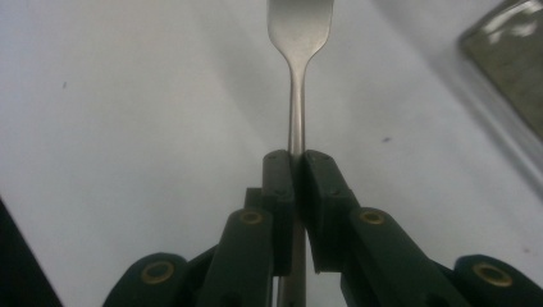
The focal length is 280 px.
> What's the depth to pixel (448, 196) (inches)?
6 inches, roughly.
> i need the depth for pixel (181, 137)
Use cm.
Roughly 16 centimetres.
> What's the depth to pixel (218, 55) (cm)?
That's 16 centimetres.
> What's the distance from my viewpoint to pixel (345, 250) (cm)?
About 7 centimetres from the camera.
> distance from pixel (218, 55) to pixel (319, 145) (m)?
That's roughly 0.08 metres.
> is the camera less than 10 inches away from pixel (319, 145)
Yes.
